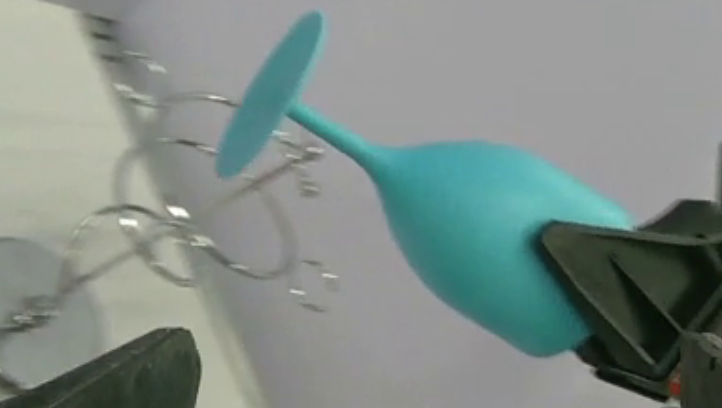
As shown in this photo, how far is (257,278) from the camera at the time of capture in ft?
3.193

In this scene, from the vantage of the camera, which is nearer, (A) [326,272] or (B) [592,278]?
(B) [592,278]

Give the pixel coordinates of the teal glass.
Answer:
(481, 233)

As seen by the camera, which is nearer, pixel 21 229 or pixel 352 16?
pixel 21 229

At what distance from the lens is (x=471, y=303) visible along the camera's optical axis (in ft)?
1.140

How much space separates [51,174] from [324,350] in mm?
338

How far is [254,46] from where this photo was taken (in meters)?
0.980

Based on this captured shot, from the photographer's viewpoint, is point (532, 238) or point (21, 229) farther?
point (21, 229)

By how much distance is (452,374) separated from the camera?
0.876 meters

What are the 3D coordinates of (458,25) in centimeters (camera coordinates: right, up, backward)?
(10.6, 19.0, -87.9)

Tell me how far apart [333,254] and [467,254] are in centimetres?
60.3

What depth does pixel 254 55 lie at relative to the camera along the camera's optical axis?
3.216 ft

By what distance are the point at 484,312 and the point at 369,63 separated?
608 millimetres

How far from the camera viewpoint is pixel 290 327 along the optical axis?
0.957 metres

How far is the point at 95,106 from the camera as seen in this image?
36.55 inches

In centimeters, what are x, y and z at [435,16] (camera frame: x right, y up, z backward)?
(8.3, 20.1, -88.9)

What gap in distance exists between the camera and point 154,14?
1.040 m

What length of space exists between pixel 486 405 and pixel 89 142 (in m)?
0.500
